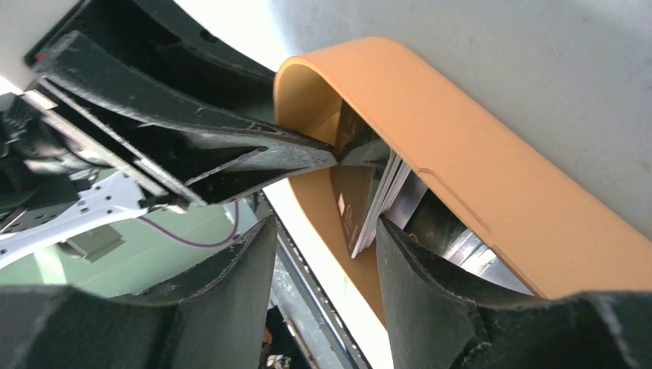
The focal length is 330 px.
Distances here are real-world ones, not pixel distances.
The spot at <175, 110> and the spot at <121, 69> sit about 0.027 m from each other.
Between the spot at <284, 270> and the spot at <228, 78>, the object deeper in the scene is the spot at <284, 270>.
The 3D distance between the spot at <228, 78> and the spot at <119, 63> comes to 0.054 m.
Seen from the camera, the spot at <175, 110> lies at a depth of 0.151 m.
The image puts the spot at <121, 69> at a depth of 0.143 m.
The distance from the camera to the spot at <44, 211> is 0.230 m.
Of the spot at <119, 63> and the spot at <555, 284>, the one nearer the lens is the spot at <555, 284>.
